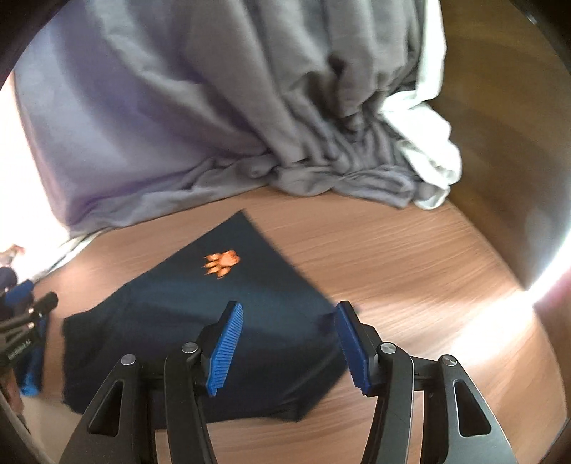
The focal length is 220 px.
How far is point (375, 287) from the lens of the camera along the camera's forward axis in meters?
0.219

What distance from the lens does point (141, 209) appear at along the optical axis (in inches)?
13.44

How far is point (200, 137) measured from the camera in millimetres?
304

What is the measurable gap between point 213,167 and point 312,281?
0.284 m

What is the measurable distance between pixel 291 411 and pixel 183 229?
0.974ft

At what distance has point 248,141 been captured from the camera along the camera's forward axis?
32.0cm

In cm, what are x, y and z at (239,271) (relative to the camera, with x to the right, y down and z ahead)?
(-5.6, 3.1, 24.9)

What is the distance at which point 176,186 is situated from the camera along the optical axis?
1.192 ft

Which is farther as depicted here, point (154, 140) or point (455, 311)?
point (154, 140)

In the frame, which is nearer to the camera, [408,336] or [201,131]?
[408,336]

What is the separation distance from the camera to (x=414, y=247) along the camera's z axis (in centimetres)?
25.1

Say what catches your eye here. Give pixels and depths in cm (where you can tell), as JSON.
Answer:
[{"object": "pants", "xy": [200, 321]}, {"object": "big lavender-grey sheet", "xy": [161, 118], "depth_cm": 26.5}, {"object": "white cloth", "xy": [425, 157], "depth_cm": 26.8}]

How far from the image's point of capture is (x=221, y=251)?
273mm

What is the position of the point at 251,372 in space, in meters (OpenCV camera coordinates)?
(-0.032, 0.112, 0.165)

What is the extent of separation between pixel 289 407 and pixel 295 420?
1.3 centimetres

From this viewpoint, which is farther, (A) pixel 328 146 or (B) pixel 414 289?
(A) pixel 328 146

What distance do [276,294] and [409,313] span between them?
0.462 ft

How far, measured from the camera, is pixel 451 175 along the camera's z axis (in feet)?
0.848
